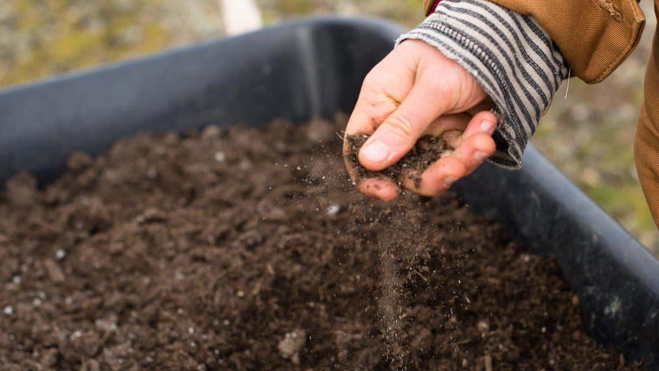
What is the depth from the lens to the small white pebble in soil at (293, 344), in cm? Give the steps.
Edges: (303, 329), (292, 362)
Actual span parallel to the image plane ≈ 5.1 cm
Span in the image = √((303 - 292)² + (362 - 329)²) = 35 px
Focal length ≈ 810 px
Depth = focal length × actual span / span in the image = 810 × 5.1 / 35 = 118.0 cm
